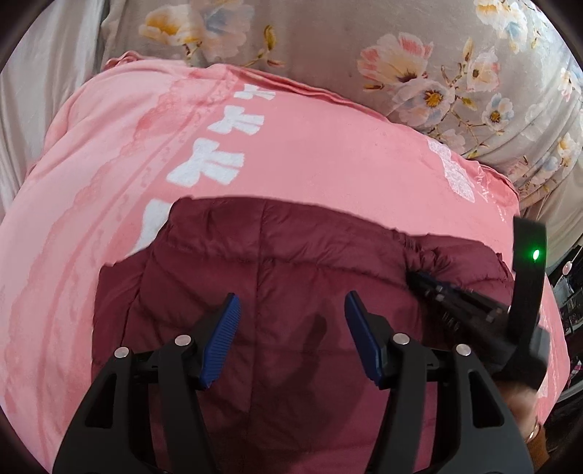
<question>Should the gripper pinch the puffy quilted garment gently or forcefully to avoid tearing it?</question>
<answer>Gently</answer>
<question>Work out how far the spot at [140, 140] is from the camera's viewpoint. Measure in cm. Tell me briefly.</question>
<answer>About 29.0cm.</answer>
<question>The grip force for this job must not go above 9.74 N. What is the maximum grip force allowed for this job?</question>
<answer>The maximum grip force allowed is 9.74 N.</answer>
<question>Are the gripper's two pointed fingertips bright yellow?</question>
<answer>No, they are blue.</answer>
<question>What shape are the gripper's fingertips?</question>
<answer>Tapered, with rounded points</answer>
